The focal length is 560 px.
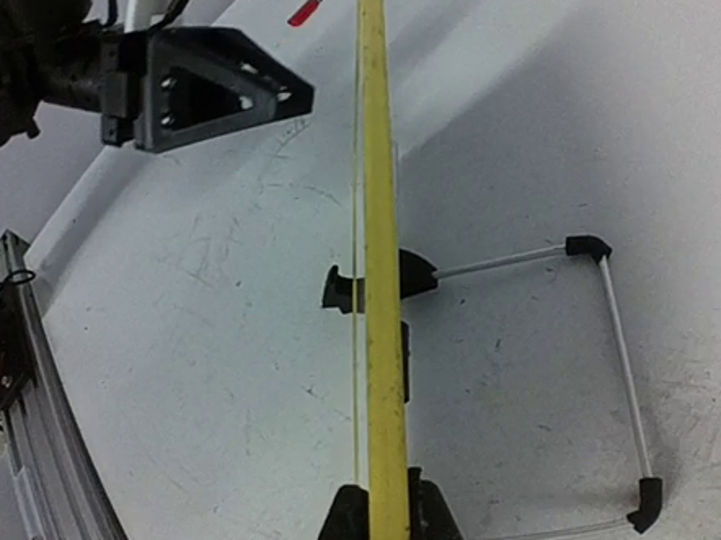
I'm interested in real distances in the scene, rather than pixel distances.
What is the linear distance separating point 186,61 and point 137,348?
279 mm

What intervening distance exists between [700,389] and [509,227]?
0.482 ft

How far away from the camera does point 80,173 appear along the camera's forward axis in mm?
725

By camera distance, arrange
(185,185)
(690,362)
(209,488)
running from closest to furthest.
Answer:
(690,362) → (209,488) → (185,185)

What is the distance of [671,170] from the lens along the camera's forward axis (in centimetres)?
28.4

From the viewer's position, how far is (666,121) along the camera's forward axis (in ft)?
0.981

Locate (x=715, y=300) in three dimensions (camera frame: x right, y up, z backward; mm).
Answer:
(176, -18, -242)

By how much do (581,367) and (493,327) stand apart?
2.20 inches

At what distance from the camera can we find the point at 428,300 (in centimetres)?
33.3

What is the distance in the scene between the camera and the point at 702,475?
0.211m

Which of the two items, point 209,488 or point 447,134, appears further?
point 447,134

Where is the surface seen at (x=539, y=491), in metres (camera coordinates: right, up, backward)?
(0.085, -0.108, -0.249)

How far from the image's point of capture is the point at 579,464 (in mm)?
245

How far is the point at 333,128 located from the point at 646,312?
29.4cm

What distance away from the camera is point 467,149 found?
372 millimetres

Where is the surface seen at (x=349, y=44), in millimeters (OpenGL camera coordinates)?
(-11, 215, -509)

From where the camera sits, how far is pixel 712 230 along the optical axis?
0.843 ft

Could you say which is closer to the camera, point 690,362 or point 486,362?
point 690,362

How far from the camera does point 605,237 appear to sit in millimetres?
290

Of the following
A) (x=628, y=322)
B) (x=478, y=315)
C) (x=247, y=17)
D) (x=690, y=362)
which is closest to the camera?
(x=690, y=362)

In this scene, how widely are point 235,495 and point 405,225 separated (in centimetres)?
20.9

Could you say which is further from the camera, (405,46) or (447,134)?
(405,46)

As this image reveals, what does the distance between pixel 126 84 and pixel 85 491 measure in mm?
326
